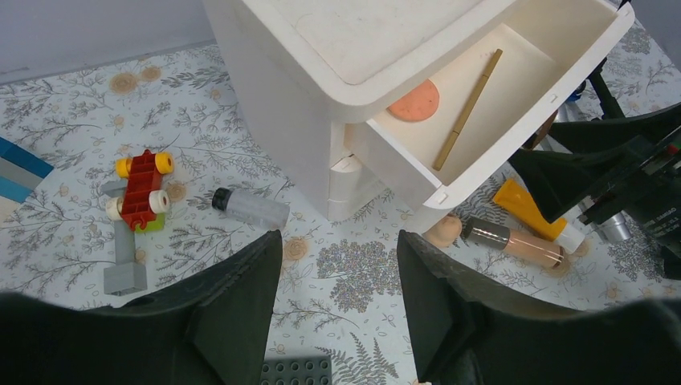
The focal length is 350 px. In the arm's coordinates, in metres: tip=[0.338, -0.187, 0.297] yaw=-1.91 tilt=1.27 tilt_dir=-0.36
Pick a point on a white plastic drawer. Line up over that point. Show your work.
White plastic drawer: pixel (556, 38)
Going straight down, the gripper lands at: (325, 304)
Gap right in the image ≈ 0.218 m
Gap up in the image ≈ 0.232 m
Image right, in the arm's axes = (cos(yaw), sin(yaw)) = (cos(-1.91), sin(-1.91)) = (-0.333, -0.943)
Image up, in the arm's axes = (-sin(yaw), cos(yaw)) = (0.943, -0.333)
Move = gap right × image right + gap up × image up = 0.218 × (-0.333, -0.943) + 0.232 × (0.943, -0.333) = (0.146, -0.283) m
Target = tip + move = (0.338, -0.187) + (0.146, -0.283) = (0.484, -0.470) m
Length of the move = √(0.146² + (-0.283)²) = 0.318 m
Lined up to begin with (within 0.02 m)? 0.318 ≥ 0.02, so no
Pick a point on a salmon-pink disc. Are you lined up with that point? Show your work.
Salmon-pink disc: pixel (414, 107)
Going straight down, the gripper lands at: (325, 304)
Gap right in the image ≈ 0.073 m
Gap up in the image ≈ 0.153 m
Image right, in the arm's axes = (cos(yaw), sin(yaw)) = (cos(-1.91), sin(-1.91)) = (-0.333, -0.943)
Image up, in the arm's axes = (-sin(yaw), cos(yaw)) = (0.943, -0.333)
Move = gap right × image right + gap up × image up = 0.073 × (-0.333, -0.943) + 0.153 × (0.943, -0.333) = (0.120, -0.120) m
Target = tip + move = (0.338, -0.187) + (0.120, -0.120) = (0.458, -0.307) m
Length of the move = √(0.120² + (-0.120)²) = 0.170 m
Lined up (within 0.02 m)? 0.170 ≥ 0.02, so no
